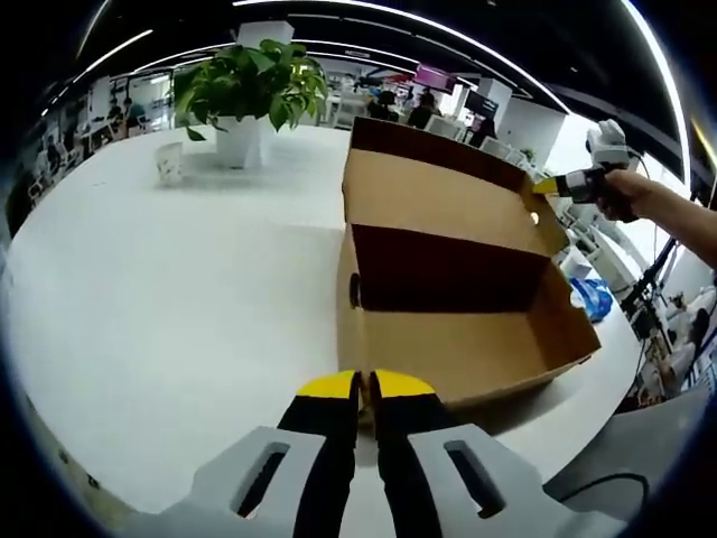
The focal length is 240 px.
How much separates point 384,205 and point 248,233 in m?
0.196

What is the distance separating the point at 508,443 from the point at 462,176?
0.345 m

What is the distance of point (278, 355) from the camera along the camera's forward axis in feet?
0.635

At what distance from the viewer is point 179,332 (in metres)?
0.175

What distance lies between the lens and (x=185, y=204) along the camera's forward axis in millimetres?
318

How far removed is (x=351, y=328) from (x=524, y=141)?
22.226ft

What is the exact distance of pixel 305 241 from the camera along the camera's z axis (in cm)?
31.7

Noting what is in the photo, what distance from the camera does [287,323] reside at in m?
0.221

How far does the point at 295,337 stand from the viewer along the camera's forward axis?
0.695ft

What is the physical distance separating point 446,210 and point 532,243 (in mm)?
148

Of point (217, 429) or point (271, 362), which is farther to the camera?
point (271, 362)

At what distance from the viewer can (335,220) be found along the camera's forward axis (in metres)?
0.371

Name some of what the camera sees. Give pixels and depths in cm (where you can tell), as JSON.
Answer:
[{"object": "blue bag", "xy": [592, 295]}, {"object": "potted plant", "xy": [240, 84], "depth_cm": 27.9}, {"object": "small white cup", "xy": [168, 165]}, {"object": "white table", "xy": [168, 290], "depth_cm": 20.2}, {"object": "brown cardboard shoe box", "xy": [471, 349], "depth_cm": 21.7}]

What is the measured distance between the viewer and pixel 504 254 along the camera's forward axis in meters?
0.228

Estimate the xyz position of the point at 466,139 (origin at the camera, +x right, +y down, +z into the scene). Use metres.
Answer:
(1.653, -2.113, 3.267)

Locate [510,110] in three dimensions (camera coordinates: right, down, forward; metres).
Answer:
(4.116, -4.494, 4.744)

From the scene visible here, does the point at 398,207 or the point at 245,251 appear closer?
the point at 398,207

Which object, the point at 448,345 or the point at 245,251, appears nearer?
the point at 448,345
